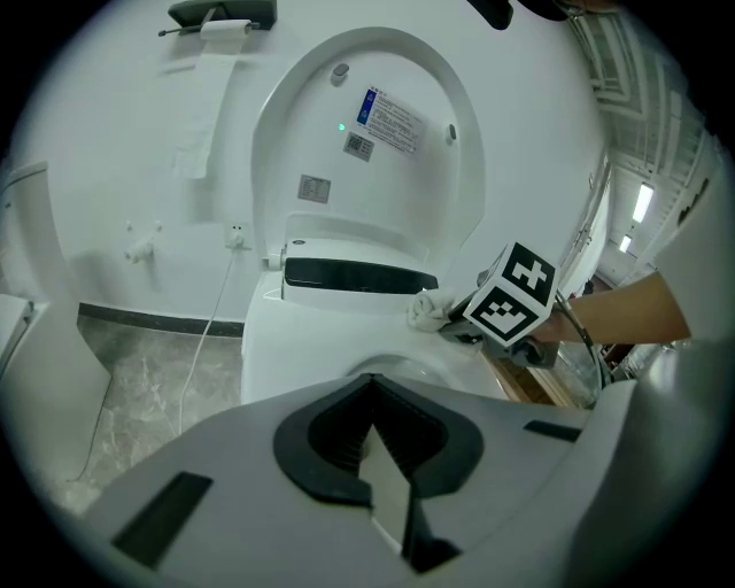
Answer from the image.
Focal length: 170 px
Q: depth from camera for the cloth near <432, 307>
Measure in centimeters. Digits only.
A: 29.1
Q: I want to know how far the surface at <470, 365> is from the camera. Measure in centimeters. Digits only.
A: 27.0
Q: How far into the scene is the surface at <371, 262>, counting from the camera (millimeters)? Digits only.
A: 288
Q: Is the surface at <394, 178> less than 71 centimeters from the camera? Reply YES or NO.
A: YES
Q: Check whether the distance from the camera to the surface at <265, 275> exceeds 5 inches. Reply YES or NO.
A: YES
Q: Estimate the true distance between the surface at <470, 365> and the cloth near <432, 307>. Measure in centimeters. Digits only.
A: 12.8
